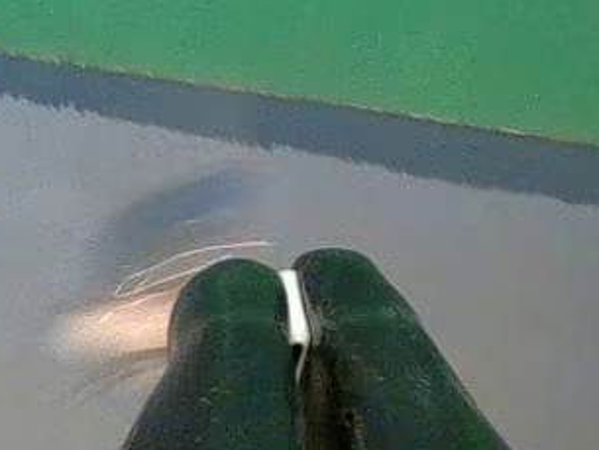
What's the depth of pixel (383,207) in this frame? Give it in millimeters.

Approximately 307 mm

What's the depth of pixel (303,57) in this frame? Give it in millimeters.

Approximately 257 mm

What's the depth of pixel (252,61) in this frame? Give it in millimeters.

Approximately 256 mm

